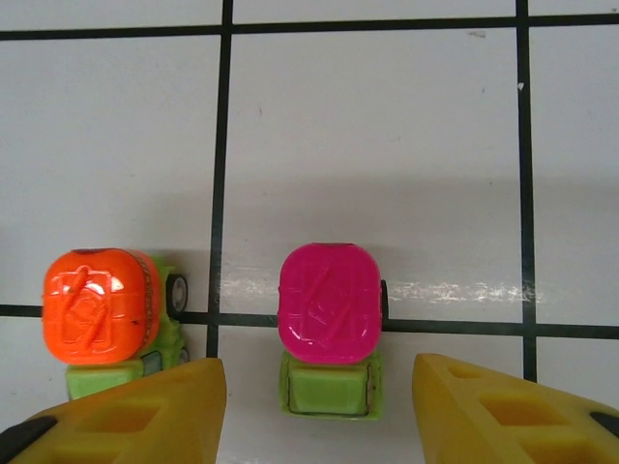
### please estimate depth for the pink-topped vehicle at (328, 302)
90 millimeters

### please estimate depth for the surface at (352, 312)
89 millimeters

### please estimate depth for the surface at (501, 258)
120 millimeters

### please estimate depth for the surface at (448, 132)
124 millimeters

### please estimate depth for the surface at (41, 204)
134 millimeters

